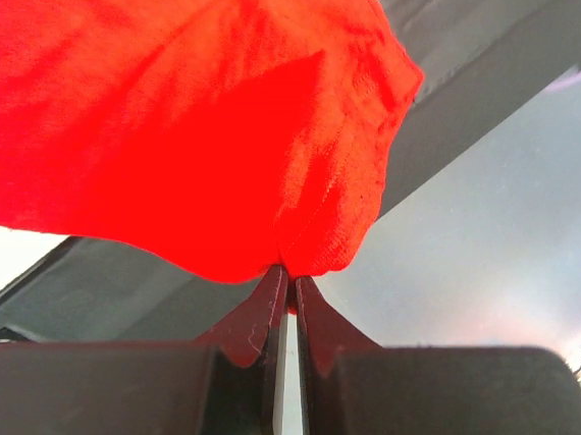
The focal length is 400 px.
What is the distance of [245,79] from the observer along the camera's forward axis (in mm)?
173

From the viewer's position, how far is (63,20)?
169 mm

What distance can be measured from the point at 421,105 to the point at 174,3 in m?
0.15

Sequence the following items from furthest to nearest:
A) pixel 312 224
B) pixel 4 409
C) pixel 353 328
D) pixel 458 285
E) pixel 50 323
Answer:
1. pixel 458 285
2. pixel 50 323
3. pixel 312 224
4. pixel 353 328
5. pixel 4 409

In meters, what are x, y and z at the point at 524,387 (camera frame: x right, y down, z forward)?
(0.018, 0.013, 0.031)

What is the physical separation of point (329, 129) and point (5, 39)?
0.14 metres

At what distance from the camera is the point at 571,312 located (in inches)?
17.13

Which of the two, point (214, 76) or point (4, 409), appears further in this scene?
point (214, 76)

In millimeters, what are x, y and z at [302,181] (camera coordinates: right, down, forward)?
(5, -14, 158)

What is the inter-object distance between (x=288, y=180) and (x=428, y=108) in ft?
0.46

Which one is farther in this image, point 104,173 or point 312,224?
point 104,173

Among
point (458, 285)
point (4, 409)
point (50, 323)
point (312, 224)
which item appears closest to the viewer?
point (4, 409)

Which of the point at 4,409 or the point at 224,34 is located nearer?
the point at 4,409

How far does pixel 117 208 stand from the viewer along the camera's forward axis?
0.19m

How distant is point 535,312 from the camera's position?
41.0 centimetres

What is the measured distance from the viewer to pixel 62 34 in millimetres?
171

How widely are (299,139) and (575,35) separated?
0.778 ft

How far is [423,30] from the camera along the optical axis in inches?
9.08

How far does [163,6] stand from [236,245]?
0.11 metres

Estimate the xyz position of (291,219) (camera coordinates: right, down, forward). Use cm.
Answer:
(0.0, 0.1, 15.5)

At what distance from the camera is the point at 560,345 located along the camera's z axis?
0.46 m

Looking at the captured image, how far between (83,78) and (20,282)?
0.12 metres

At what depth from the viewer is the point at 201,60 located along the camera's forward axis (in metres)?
0.18
